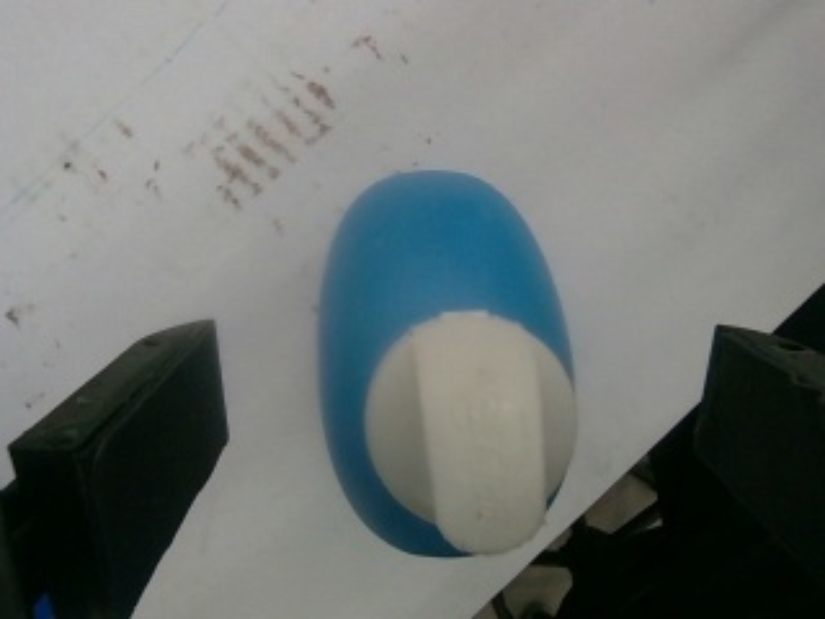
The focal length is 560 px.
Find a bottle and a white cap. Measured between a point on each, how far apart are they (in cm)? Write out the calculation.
Bottle: pixel (442, 295), depth ≈ 9.5 cm
White cap: pixel (475, 426), depth ≈ 7.6 cm
Gap across the image ≈ 1.9 cm
Depth gap = 9.5 − 7.6 = 1.9 cm
Distance = √(gap across the image² + depth gap²) = √(1.9² + 1.9²) = 2.7 cm
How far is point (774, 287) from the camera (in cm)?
28.2
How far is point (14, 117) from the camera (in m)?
0.263
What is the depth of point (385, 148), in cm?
27.1
